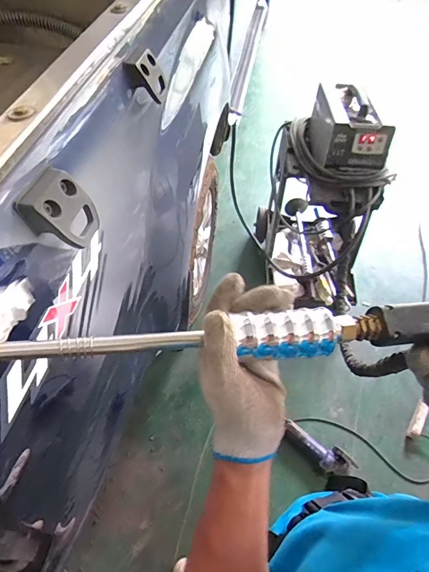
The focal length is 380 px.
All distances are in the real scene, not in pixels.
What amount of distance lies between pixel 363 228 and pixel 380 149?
0.264 metres

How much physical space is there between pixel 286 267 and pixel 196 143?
875mm

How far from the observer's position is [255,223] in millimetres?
2023

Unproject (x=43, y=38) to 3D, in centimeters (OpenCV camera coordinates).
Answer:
(-70.0, -101.0, 153.8)

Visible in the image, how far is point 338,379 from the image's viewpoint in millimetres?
1530

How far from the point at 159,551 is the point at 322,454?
0.632 m

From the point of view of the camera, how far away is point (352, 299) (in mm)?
1694

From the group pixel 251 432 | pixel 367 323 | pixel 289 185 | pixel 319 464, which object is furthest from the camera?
pixel 289 185

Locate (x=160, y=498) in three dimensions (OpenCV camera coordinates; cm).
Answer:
(-18.6, 72.7, 129.2)

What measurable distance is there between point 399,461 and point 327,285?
72.9 centimetres

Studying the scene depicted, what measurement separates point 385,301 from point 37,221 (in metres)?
1.819

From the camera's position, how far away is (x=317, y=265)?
1.763 m

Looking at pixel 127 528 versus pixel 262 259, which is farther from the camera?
pixel 262 259

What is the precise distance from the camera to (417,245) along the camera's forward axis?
182.3 centimetres

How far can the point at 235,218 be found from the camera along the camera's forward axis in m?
2.067

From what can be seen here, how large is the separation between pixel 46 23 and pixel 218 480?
1818 mm

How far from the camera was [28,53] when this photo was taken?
5.102 feet

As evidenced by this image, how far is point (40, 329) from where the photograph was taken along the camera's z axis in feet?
1.435

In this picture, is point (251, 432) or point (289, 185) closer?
point (251, 432)

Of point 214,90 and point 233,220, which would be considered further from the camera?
point 233,220

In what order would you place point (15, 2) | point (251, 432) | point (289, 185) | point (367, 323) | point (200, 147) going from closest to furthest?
point (251, 432)
point (367, 323)
point (200, 147)
point (15, 2)
point (289, 185)

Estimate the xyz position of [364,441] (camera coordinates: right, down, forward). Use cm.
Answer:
(57.0, 58.9, 143.1)

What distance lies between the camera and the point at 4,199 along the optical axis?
38.6 centimetres
